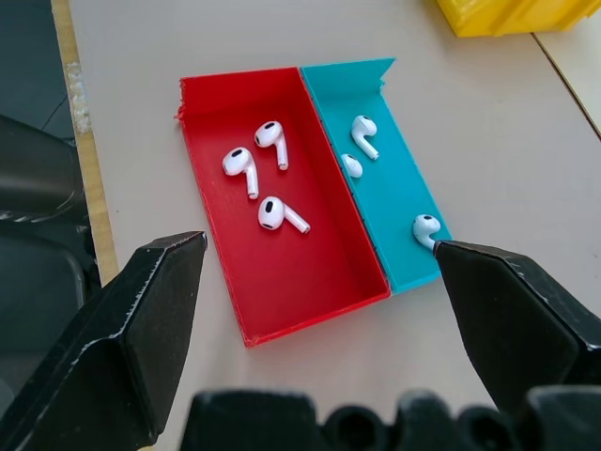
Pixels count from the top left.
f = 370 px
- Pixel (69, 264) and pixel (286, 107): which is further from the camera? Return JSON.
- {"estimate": "pixel (69, 264)"}
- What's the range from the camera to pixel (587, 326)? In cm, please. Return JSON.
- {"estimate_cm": 6.1}
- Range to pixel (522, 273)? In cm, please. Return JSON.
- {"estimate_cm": 7.0}
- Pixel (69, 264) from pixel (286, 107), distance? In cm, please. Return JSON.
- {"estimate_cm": 82.1}
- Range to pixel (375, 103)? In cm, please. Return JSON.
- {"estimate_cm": 27.7}
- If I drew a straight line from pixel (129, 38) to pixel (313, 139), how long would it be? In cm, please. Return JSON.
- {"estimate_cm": 14.6}
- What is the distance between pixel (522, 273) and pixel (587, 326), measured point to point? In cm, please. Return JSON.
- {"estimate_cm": 1.3}
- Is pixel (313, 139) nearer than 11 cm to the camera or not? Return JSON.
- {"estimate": false}
